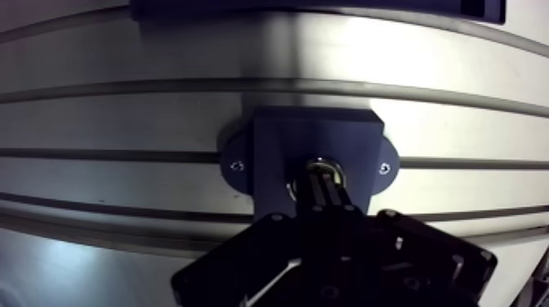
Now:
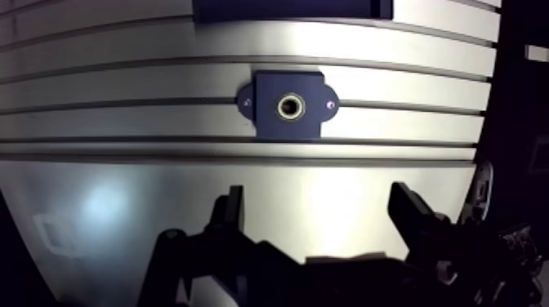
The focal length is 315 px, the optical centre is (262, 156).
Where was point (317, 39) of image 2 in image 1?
[366, 50]
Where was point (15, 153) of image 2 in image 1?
out of view
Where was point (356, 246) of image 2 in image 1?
out of view
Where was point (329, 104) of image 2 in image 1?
[383, 166]
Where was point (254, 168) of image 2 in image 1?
hidden
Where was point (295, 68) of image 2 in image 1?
[324, 104]
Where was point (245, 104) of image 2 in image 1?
[233, 167]
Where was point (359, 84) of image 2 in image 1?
[430, 131]
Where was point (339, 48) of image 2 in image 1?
[403, 68]
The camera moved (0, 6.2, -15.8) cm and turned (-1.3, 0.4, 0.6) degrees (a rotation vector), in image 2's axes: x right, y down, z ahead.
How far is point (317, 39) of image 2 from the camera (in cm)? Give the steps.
Same point in image 1: (366, 50)
Lens distortion: too large to triangulate
Depth by eye ≈ 33.2 cm
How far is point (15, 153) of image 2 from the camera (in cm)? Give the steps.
Same point in image 1: out of view, so can't triangulate
Depth by eye ≈ 40.4 cm
